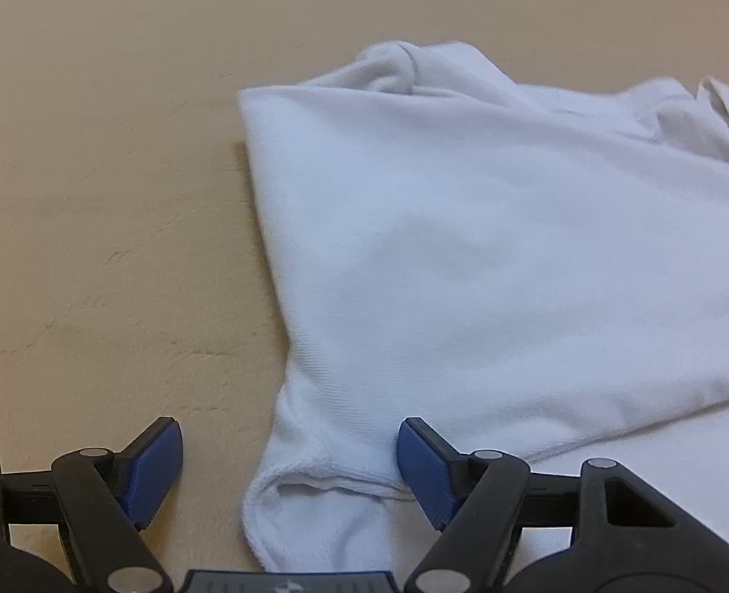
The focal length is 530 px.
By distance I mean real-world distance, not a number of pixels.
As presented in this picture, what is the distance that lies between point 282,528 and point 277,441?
0.085 ft

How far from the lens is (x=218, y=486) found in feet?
0.478

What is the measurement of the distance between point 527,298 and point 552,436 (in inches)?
1.91

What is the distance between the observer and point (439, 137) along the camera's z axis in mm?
206

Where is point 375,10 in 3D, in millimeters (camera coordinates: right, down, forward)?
(13, -194, 323)

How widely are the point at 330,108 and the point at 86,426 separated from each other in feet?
0.504

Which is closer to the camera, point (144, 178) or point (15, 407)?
point (15, 407)

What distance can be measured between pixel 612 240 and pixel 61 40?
1.161ft

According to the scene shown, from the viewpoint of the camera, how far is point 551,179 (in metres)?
0.205

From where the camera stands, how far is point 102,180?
21.3 cm

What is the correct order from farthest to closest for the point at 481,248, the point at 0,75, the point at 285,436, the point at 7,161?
the point at 0,75
the point at 7,161
the point at 481,248
the point at 285,436

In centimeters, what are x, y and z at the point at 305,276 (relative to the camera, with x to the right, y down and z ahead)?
(-1.9, -0.6, 17.1)

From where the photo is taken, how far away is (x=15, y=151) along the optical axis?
0.222 meters

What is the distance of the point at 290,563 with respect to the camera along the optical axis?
12.8cm

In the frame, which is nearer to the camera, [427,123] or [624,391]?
[624,391]

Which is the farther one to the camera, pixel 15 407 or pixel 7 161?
pixel 7 161

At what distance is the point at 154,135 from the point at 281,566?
201 millimetres

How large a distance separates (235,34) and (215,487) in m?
0.267

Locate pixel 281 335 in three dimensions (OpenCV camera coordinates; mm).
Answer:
(-28, 13, 175)

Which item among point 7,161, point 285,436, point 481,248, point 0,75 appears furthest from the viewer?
point 0,75

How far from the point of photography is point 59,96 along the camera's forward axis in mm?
250

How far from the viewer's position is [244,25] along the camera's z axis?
0.301 meters

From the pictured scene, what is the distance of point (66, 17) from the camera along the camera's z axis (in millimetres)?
309
